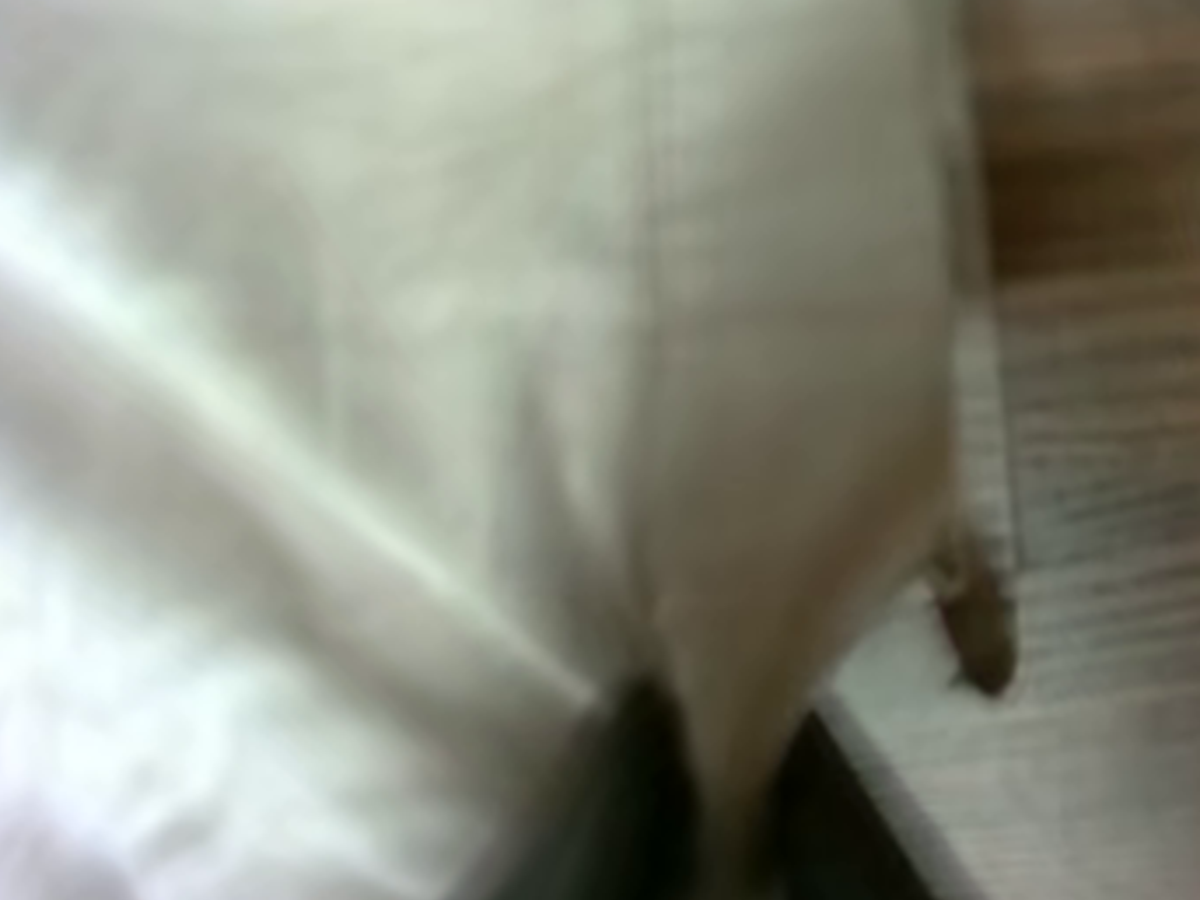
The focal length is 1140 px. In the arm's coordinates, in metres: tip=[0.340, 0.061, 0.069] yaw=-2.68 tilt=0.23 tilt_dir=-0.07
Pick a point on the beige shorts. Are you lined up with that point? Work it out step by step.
Beige shorts: pixel (757, 397)
Where the gripper would land: (819, 411)
Error right in the image ≈ -0.009 m
Error up in the image ≈ 0.001 m
Image right, in the arm's axes = (cos(yaw), sin(yaw)) = (cos(-2.68), sin(-2.68)) = (-0.895, -0.445)
Image up, in the arm's axes = (-sin(yaw), cos(yaw)) = (0.445, -0.895)
Move = error right × image right + error up × image up = -0.009 × (-0.895, -0.445) + 0.001 × (0.445, -0.895) = (0.008, 0.003) m
Target = tip + move = (0.340, 0.061) + (0.008, 0.003) = (0.348, 0.064) m
Length of the move = √(0.008² + 0.003²) = 0.009 m
Lined up (within 0.02 m)? 0.009 < 0.02, so yes
